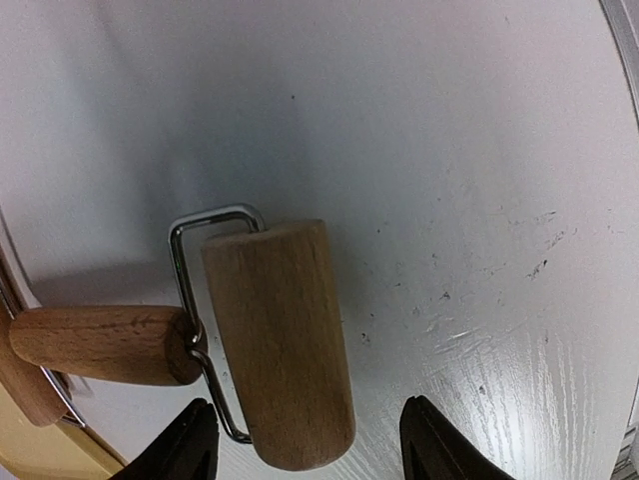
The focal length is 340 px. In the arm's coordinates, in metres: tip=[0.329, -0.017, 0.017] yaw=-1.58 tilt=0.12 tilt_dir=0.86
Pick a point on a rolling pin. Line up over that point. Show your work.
Rolling pin: pixel (270, 277)
Going straight down, the gripper lands at: (320, 412)
Gap right in the picture: about -0.010 m
Gap up in the picture: about 0.048 m
Picture right, in the arm's axes = (cos(yaw), sin(yaw)) = (cos(-1.58), sin(-1.58)) = (-0.009, -1.000)
Picture up, in the arm's axes = (-sin(yaw), cos(yaw)) = (1.000, -0.009)
Move = gap right * picture right + gap up * picture up = -0.010 * (-0.009, -1.000) + 0.048 * (1.000, -0.009) = (0.048, 0.010) m
Target = tip + move = (0.329, -0.017) + (0.048, 0.010) = (0.377, -0.007) m
Length of the move = sqrt(0.048^2 + 0.010^2) = 0.049 m
Lined up before the move (within 0.02 m)? 0.049 >= 0.02, so no
